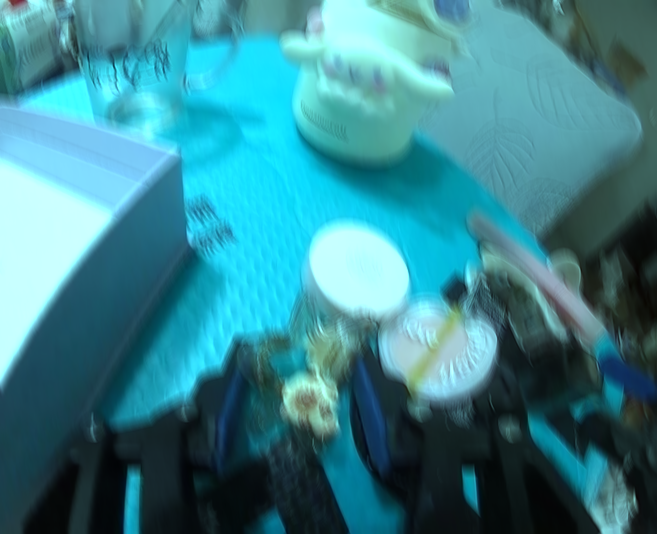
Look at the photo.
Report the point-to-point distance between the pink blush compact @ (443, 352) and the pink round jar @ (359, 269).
0.053 m
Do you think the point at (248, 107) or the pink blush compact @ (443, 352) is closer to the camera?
the pink blush compact @ (443, 352)
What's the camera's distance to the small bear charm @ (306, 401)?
0.099 m
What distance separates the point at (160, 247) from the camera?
0.113 m
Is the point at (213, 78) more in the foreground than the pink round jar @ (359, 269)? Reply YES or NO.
NO
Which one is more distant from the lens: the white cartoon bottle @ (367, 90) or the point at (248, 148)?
the point at (248, 148)
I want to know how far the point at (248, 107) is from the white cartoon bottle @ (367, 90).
0.125 m
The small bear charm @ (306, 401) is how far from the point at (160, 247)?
0.082 m
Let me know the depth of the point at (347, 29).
0.143 m
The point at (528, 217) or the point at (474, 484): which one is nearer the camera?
the point at (474, 484)
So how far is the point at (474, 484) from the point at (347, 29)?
0.254 m
